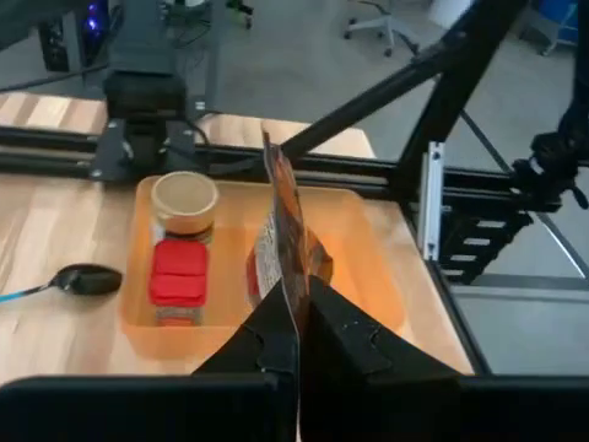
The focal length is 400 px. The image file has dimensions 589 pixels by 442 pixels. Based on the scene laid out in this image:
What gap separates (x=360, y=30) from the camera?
3653 mm

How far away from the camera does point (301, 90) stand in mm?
2556

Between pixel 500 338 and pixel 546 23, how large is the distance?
4.11 metres

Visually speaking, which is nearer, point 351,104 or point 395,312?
point 395,312

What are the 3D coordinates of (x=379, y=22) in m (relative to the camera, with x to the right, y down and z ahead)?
(0.740, -1.739, 3.544)

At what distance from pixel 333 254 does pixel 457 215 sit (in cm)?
24.6

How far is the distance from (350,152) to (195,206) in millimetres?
372

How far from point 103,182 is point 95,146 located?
6.2cm

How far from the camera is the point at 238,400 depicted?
3.5 cm

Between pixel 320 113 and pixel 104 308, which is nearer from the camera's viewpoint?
pixel 104 308

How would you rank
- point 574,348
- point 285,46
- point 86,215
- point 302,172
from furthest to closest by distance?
1. point 285,46
2. point 574,348
3. point 302,172
4. point 86,215

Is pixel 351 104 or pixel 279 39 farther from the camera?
pixel 279 39

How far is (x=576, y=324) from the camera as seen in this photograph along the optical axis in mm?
1692

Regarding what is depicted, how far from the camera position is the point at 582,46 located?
1.852 feet

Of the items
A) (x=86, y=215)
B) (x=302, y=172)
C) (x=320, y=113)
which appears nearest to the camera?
(x=86, y=215)

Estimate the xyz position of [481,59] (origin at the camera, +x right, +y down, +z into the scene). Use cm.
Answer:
(20.7, -17.9, 45.5)

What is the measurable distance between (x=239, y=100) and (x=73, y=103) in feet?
5.86

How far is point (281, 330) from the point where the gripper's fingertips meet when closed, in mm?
38

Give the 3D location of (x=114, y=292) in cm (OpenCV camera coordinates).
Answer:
(-18.3, 7.3, 39.1)

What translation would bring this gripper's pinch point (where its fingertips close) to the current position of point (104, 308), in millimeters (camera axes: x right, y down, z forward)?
(-188, 66, 265)

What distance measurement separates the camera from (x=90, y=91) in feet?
6.00

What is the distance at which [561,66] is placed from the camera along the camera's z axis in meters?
4.10

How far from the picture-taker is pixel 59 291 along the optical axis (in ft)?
1.23

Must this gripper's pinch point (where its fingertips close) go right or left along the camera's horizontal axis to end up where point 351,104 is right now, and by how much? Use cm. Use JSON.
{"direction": "right", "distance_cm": 6.5}

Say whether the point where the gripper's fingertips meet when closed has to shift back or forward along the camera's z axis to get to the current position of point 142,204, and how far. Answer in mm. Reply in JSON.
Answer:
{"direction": "forward", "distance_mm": 291}

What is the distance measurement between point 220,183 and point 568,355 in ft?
5.51

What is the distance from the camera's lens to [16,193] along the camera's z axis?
0.45m
